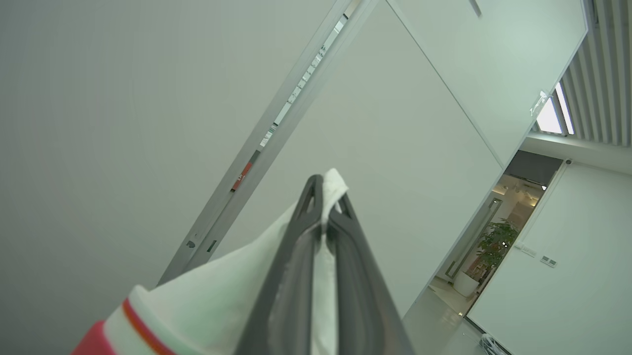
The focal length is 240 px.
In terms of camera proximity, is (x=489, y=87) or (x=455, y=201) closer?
(x=489, y=87)

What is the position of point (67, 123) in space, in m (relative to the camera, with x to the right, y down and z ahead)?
(-0.442, -0.081, 0.407)

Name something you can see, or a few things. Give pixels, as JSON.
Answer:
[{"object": "garment", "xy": [212, 301]}]

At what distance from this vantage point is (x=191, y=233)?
56.8 cm

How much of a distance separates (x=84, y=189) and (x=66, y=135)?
0.351ft

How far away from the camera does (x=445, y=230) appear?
103.5 centimetres

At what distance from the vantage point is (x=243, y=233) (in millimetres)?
627

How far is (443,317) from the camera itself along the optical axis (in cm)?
281.5

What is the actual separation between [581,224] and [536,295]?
0.94m

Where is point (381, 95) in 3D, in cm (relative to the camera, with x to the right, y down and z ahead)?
(18.7, -20.9, 68.2)

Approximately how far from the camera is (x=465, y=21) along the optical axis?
0.72 meters

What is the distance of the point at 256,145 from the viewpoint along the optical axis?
0.57 meters

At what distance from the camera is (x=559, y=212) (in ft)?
8.96

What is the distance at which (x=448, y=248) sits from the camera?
1.08 meters

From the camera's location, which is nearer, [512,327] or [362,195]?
[362,195]

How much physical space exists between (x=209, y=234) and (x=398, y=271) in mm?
761

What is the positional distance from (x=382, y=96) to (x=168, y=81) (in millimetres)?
530
